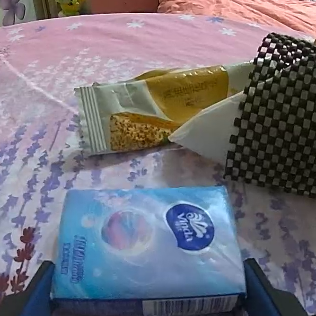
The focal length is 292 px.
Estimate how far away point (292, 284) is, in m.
0.120
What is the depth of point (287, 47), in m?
0.123
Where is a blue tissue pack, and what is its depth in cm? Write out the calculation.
Pixel: (146, 254)
Edge pixels: (56, 254), (239, 250)
Apparent size = sqrt((239 - 56)^2 + (254 - 250)^2) = 183 px
True size ≈ 7.8 cm
Depth = focal length * true size / apparent size = 292 * 7.8 / 183 = 12.4 cm
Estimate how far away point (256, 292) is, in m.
0.102
